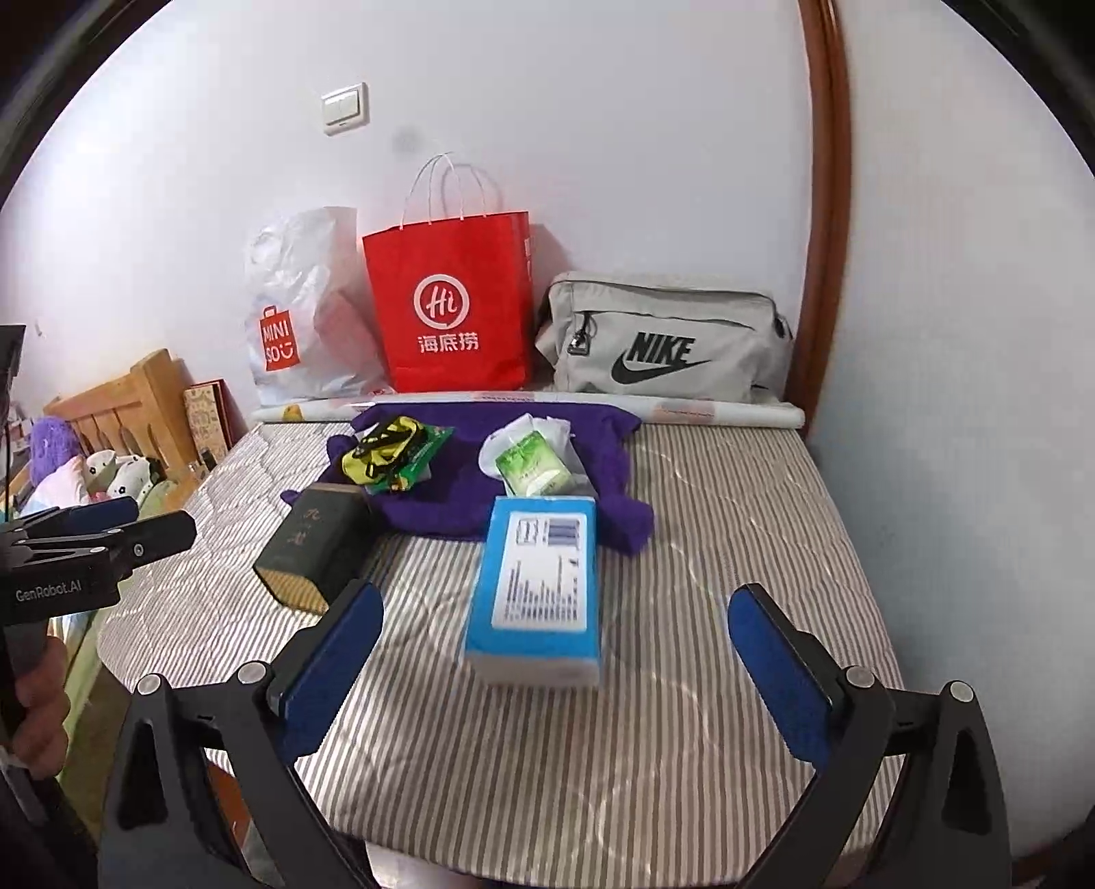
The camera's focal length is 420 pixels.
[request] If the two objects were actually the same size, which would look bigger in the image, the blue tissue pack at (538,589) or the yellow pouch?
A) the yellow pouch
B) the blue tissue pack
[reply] B) the blue tissue pack
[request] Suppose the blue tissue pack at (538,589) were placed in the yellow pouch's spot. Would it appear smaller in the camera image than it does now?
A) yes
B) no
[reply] A) yes
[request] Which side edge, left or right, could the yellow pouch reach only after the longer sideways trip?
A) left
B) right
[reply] B) right
